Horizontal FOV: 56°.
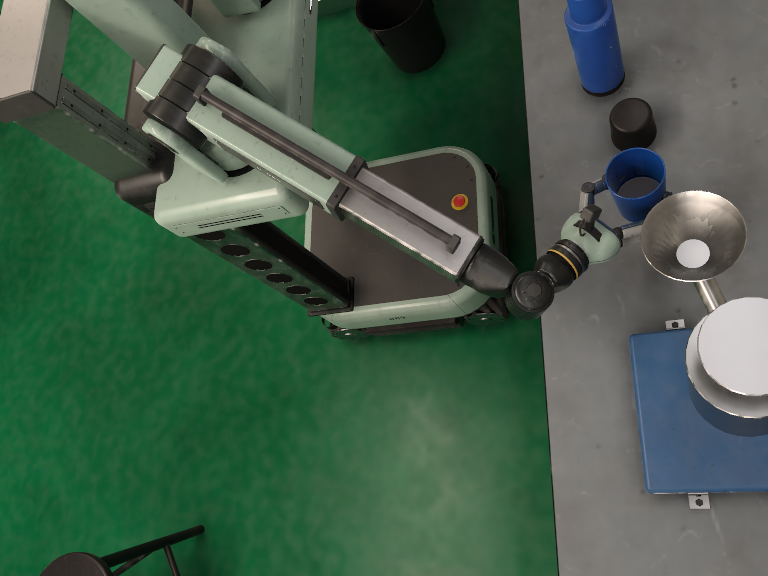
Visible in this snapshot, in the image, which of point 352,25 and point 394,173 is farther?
point 352,25

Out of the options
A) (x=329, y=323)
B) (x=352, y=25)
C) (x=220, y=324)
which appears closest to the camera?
(x=329, y=323)

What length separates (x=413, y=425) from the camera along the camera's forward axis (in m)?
2.093

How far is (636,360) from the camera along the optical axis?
110.6 cm

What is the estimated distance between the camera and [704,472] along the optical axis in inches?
40.23

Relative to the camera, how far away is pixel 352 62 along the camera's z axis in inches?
103.14

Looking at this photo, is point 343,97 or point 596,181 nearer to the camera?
point 596,181

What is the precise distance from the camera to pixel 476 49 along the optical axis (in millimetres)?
2424

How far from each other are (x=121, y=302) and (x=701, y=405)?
2289 millimetres

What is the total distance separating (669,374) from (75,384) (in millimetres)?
2228

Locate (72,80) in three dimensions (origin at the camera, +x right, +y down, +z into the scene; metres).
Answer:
(-1.395, -0.929, 3.230)

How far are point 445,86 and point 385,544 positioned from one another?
146.8 cm

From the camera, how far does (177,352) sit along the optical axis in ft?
8.249

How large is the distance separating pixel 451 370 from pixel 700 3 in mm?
1166

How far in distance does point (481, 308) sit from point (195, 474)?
1.088 m

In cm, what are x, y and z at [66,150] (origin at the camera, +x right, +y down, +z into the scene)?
(-53.9, -23.3, 122.3)

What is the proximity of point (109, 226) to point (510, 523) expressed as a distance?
1908 millimetres

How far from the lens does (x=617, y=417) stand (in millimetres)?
1119

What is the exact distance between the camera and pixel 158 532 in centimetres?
231.5

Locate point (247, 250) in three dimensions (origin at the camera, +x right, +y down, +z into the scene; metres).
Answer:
(-0.305, -0.084, 1.609)

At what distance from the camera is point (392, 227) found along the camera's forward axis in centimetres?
104.7

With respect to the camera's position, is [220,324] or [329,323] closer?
[329,323]

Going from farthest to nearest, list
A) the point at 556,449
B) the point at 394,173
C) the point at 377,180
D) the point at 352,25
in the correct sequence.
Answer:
1. the point at 352,25
2. the point at 394,173
3. the point at 556,449
4. the point at 377,180
